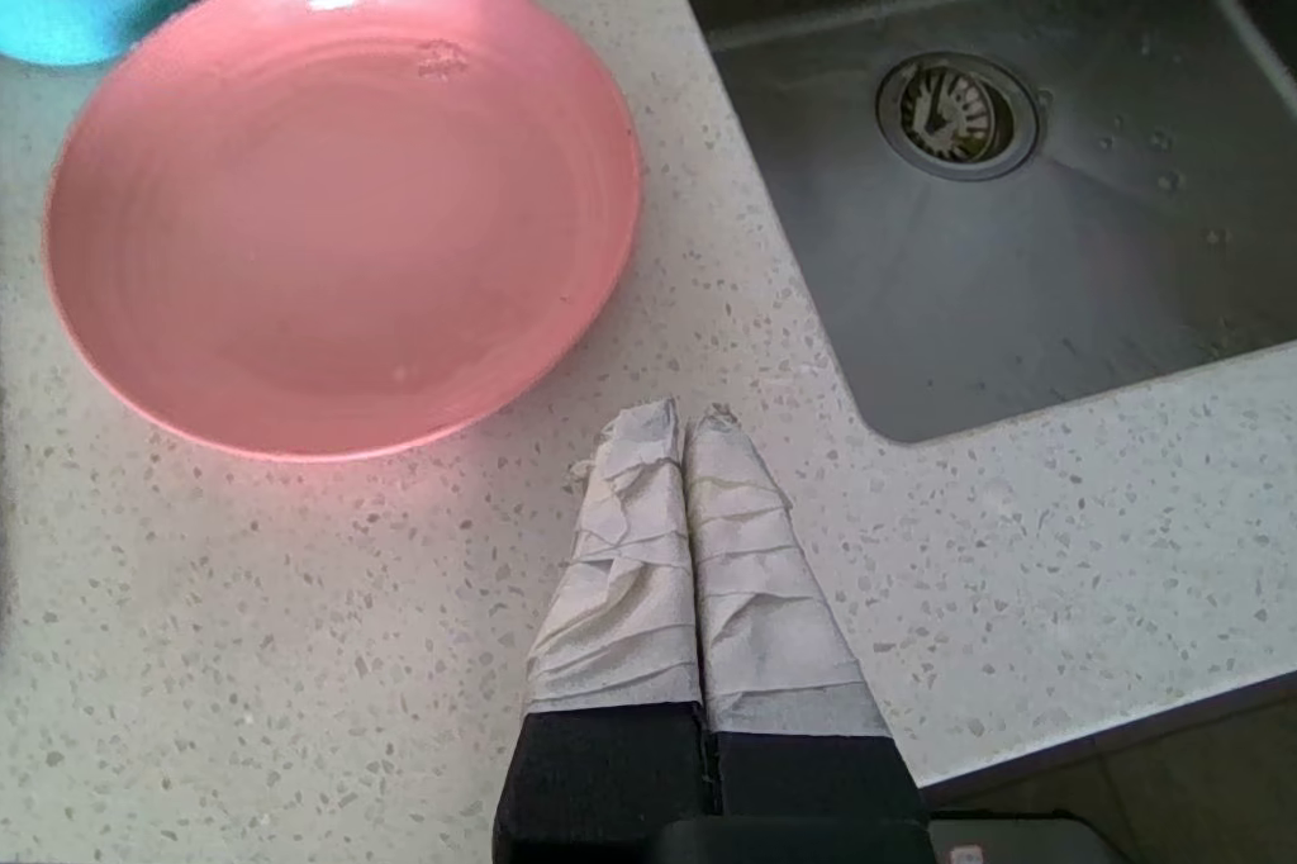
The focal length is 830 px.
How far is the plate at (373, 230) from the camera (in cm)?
26.6
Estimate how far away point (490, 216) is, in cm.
29.2
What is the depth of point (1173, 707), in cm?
23.9
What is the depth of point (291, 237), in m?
0.291
